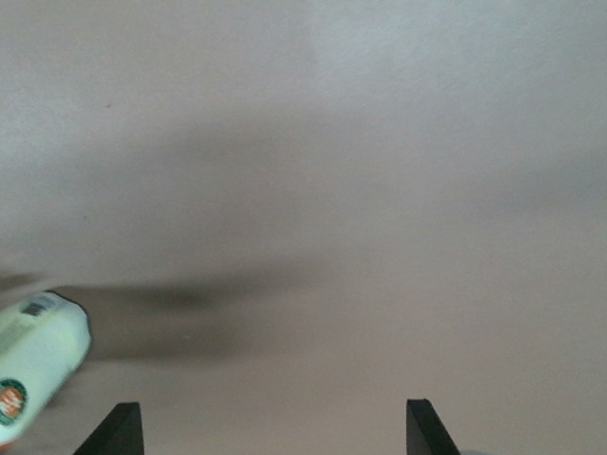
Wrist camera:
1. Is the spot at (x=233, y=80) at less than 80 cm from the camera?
yes
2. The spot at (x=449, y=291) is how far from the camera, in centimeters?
37.9 cm
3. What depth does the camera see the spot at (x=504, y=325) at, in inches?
15.2 in
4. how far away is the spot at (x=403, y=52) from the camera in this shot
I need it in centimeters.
32.2 cm
